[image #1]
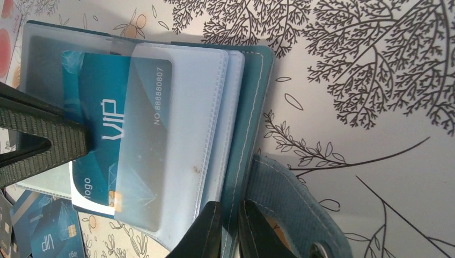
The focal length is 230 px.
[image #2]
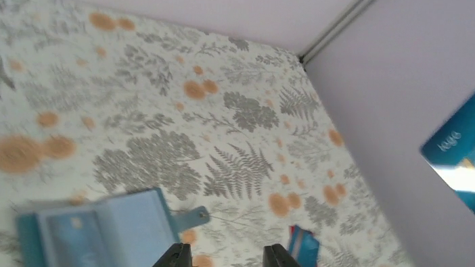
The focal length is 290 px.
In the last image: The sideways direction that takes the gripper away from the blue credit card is left.
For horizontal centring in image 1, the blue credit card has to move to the right.
